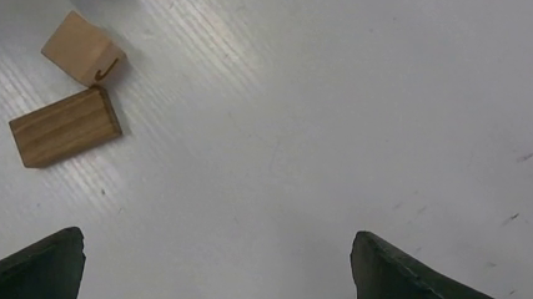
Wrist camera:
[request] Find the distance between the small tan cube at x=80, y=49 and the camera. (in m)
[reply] 0.271 m from the camera.
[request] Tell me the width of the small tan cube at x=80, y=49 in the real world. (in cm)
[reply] The small tan cube at x=80, y=49: about 3.7 cm.
